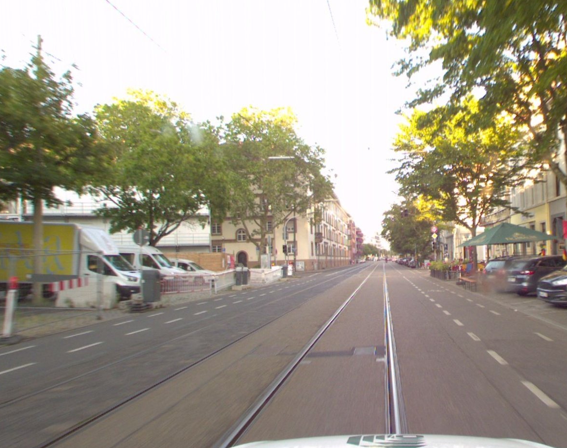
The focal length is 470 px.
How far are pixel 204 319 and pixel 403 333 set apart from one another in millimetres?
6700

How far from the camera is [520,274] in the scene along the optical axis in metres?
14.9

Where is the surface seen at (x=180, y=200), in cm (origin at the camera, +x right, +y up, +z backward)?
(-523, 116, -2712)

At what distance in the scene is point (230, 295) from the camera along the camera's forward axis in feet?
81.0

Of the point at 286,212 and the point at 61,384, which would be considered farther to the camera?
the point at 286,212

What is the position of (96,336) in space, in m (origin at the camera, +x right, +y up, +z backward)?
(-4.25, -2.64, -12.02)

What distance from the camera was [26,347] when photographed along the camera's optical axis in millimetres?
11359

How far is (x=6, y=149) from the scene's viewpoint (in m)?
16.3

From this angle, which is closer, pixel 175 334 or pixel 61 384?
pixel 61 384

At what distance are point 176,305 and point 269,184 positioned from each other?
37.6 meters

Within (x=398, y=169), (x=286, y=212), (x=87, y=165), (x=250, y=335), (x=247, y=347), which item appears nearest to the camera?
(x=247, y=347)

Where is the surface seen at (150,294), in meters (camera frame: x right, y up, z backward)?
(-4.73, -2.62, -18.76)

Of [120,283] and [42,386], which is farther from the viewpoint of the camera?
[120,283]

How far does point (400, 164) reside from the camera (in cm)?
3242

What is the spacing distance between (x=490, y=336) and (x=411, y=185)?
23.5 m

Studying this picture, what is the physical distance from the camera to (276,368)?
22.5 ft

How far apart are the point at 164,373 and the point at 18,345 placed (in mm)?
6148

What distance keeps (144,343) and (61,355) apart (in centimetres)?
142

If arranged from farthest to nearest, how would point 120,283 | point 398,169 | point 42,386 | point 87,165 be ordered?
point 398,169 → point 120,283 → point 87,165 → point 42,386

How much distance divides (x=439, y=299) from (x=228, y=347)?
10.1 m

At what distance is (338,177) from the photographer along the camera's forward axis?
6027 cm

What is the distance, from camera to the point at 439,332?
30.2ft

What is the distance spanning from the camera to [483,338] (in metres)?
8.31
